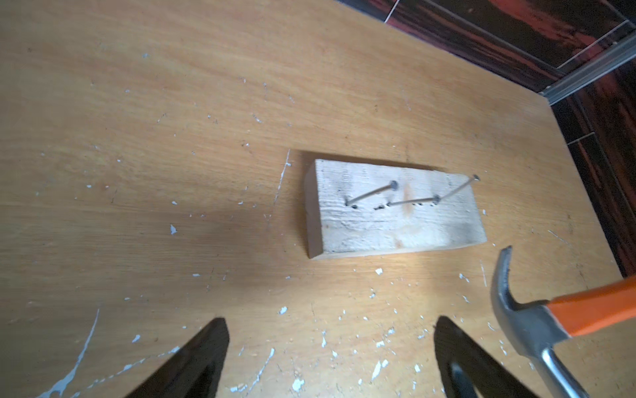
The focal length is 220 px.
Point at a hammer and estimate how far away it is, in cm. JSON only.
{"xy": [537, 324], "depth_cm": 18.2}
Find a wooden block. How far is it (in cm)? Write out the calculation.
Pixel: (374, 228)
Endpoints: (392, 166), (398, 252)
Span in the image = sqrt((398 - 392)**2 + (252 - 166)**2) = 86 px
Physical span ~ 8.1 cm
Distance from the camera = focal length * physical span / span in the image = 220 * 8.1 / 86 = 20.7 cm
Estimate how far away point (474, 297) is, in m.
0.268
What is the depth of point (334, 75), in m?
0.295
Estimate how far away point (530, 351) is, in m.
0.183
